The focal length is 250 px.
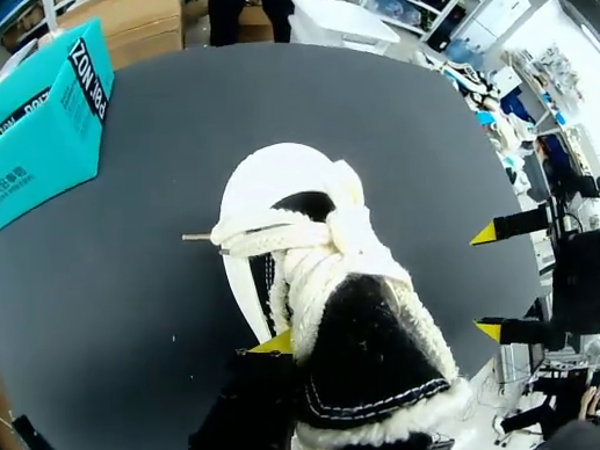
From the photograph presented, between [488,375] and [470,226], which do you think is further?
[488,375]

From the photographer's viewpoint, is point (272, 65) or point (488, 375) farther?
point (488, 375)

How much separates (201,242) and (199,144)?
13.1 cm

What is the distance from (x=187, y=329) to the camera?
0.216 meters

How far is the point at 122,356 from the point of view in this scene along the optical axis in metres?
0.185

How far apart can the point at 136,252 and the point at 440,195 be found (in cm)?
44.0

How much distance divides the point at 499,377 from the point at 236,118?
6.948 ft

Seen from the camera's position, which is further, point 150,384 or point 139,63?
point 139,63

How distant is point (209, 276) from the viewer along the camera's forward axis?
0.787 feet

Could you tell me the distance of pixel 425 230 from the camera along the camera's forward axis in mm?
325

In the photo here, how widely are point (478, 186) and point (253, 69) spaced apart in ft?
1.587

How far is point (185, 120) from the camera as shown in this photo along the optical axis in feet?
0.964

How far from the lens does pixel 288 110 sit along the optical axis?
337mm

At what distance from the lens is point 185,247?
0.797 ft

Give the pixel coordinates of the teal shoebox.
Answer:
(31, 130)

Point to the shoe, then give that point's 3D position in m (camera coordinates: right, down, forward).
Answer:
(338, 259), at (0.014, 0.012, 0.089)

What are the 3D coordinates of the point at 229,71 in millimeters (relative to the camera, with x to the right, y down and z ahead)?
(-121, -260, 343)

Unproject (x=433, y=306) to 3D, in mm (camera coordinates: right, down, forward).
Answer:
(184, 111, 289)

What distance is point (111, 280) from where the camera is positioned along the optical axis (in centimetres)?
20.9
